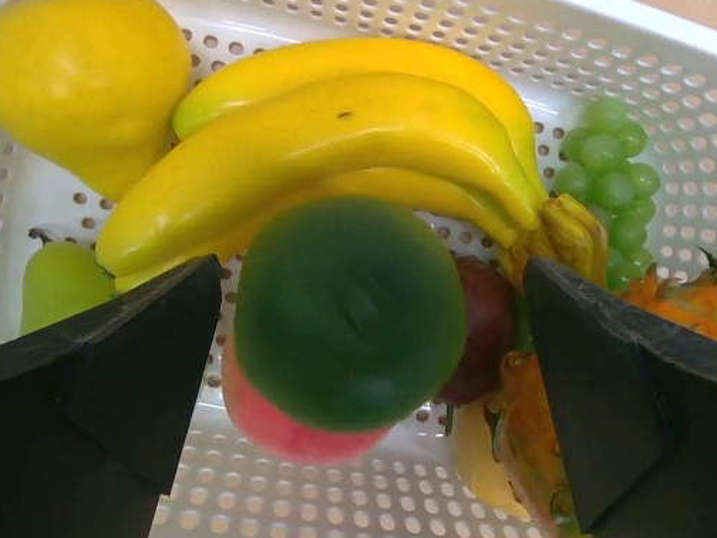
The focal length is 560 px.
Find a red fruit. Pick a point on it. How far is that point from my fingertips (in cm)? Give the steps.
Where the fingertips would meet: at (371, 266), depth ≈ 14.9 cm
Red fruit: at (490, 291), depth ≈ 23.6 cm
Ahead = object depth - fingertip depth = 23.6 - 14.9 = 8.7 cm
Right of the fingertips ≈ 4.7 cm
Down from the fingertips ≈ 2.0 cm
Distance = √(ahead² + right² + down²) = √(8.7² + 4.7² + 2.0²) = 10.1 cm
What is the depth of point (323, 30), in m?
0.260
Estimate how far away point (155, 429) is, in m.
0.108
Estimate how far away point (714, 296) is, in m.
0.176
